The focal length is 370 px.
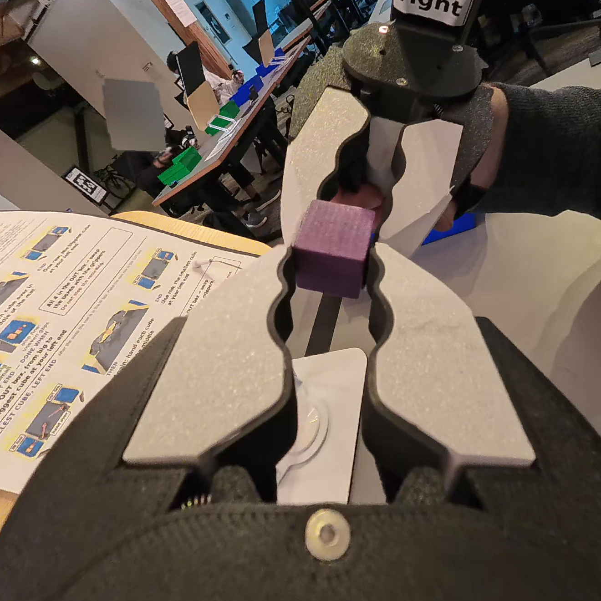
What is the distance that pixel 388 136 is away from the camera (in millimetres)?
193

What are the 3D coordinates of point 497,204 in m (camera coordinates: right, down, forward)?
(0.166, -0.082, 0.290)

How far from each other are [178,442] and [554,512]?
2.40 inches

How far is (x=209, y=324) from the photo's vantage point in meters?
0.09

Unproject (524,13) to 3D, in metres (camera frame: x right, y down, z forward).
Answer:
(1.325, -1.698, 1.955)

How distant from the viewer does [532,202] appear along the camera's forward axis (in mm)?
284

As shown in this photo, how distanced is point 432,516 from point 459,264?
485 millimetres

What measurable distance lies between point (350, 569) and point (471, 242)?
0.52 m

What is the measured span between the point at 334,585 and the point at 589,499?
4.1 centimetres

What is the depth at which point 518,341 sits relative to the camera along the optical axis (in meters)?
0.37

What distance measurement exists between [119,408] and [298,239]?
74 mm

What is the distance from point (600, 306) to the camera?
337 mm

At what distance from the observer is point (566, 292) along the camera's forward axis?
1.203 feet

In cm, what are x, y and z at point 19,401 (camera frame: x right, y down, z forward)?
(-23.6, 8.4, 34.0)

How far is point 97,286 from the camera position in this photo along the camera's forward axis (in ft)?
1.36

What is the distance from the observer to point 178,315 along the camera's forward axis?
404 mm

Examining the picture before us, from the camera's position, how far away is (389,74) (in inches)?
6.79

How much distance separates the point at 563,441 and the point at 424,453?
2.5cm
